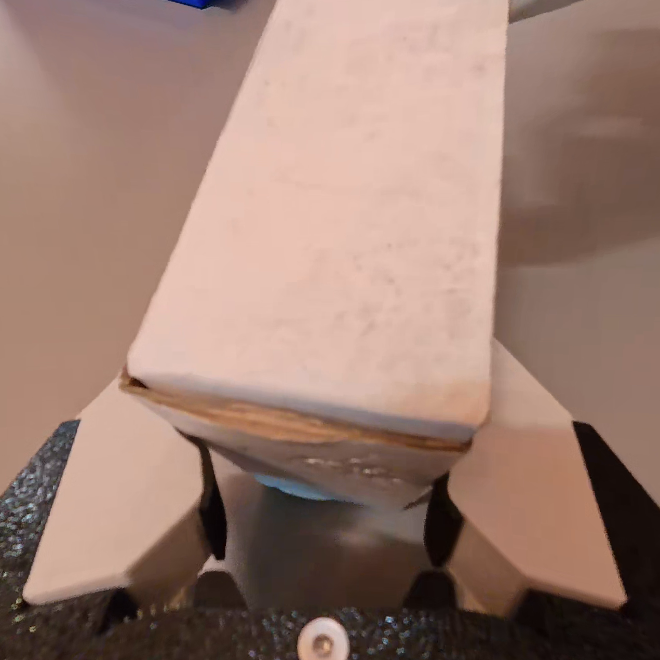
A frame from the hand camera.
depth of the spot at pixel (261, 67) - 3.6 inches
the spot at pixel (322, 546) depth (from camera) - 5.5 inches
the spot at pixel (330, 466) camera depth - 3.0 inches
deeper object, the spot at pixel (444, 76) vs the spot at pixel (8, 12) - the spot at pixel (8, 12)
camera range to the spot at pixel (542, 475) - 3.0 inches
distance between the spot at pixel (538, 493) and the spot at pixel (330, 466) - 1.5 inches
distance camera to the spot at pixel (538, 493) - 2.8 inches
